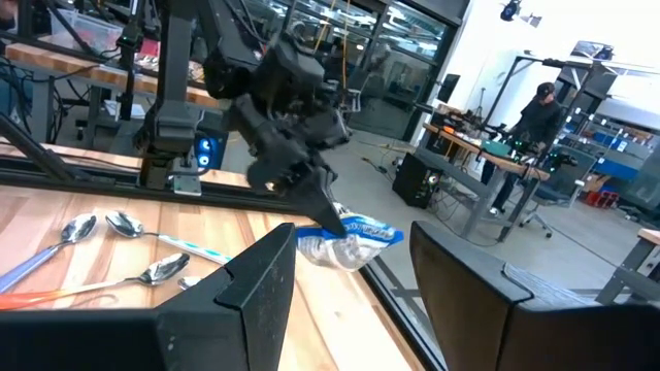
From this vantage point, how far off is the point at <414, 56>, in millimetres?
About 5357 mm

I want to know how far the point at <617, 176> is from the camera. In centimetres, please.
About 503.3 cm

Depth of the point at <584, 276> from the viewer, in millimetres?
About 3299 mm

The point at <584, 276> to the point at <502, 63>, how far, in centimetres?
About 324.1 cm

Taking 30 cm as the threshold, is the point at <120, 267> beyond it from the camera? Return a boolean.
True

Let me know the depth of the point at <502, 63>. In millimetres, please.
About 5031 mm

